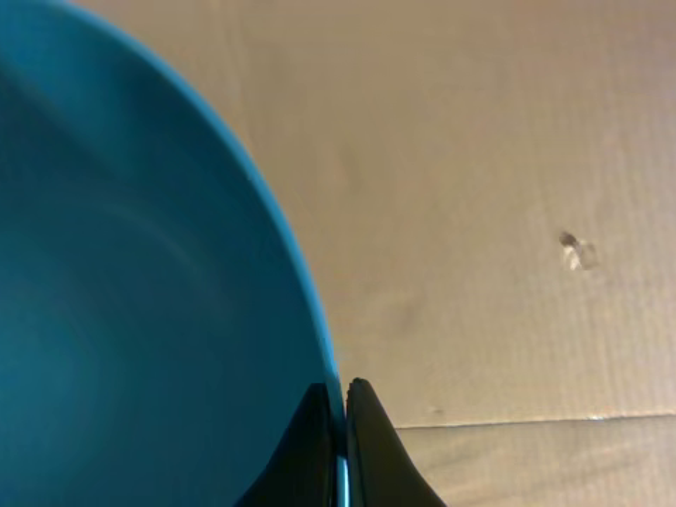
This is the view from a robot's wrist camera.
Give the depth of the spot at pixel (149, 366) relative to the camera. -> 13.4 centimeters from the camera.
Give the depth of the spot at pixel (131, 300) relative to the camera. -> 13.5 centimeters from the camera.
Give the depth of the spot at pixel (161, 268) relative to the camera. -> 13.5 centimeters from the camera.
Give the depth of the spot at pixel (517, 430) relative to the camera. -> 30.4 centimeters from the camera.
